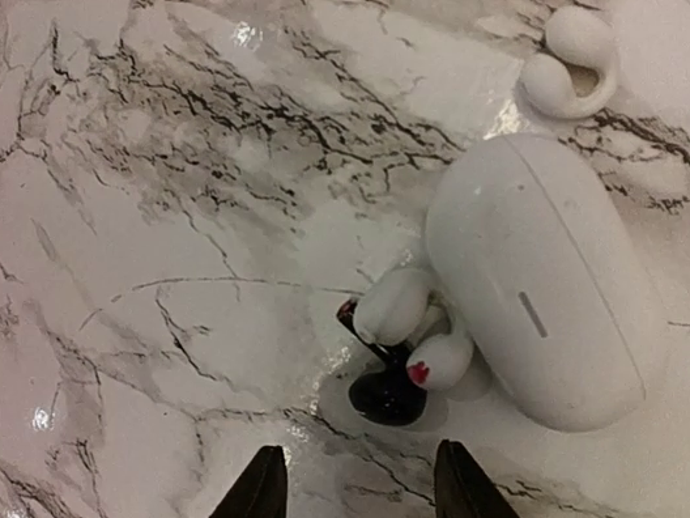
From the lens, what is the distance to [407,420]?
0.101 meters

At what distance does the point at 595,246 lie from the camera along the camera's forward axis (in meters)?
0.075

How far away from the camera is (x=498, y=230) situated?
0.081m

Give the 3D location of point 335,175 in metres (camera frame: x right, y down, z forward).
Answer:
(-0.002, -0.020, 0.109)

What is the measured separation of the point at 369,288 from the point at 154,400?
0.076 meters

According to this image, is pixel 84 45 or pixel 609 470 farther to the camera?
pixel 84 45

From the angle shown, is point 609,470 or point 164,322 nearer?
point 609,470

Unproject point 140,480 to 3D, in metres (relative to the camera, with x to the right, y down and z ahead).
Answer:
(-0.070, 0.076, 0.130)

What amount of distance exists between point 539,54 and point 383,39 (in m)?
0.039

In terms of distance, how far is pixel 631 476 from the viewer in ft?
0.313

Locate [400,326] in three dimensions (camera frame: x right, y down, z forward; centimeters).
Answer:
(1.2, 1.5, 9.6)

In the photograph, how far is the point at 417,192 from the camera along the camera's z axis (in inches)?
4.13

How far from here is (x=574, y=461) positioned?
0.099m

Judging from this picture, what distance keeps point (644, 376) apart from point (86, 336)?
156 mm

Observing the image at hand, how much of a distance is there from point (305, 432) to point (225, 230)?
5.8cm

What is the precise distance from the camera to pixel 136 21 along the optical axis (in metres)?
0.122

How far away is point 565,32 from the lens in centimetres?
8.4

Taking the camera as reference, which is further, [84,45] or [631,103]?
[84,45]

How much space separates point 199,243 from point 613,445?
0.406 feet

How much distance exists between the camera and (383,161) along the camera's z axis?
10.6 centimetres
